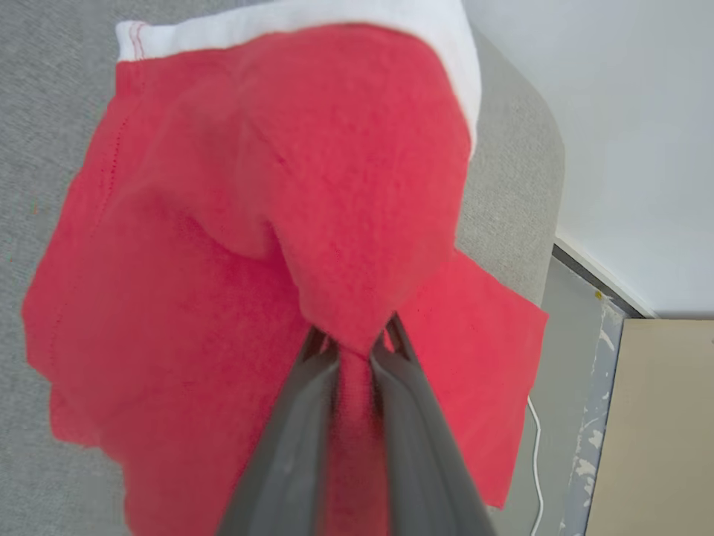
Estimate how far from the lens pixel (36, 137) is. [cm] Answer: Roughly 16.2 cm.
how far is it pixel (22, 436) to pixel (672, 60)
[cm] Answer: Estimated: 64.6 cm.
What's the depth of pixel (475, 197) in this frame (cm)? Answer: 29.8 cm from the camera.
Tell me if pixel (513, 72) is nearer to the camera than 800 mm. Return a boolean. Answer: True
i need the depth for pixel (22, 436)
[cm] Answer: Maybe 15.4 cm.
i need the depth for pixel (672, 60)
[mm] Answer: Estimated at 401 mm.
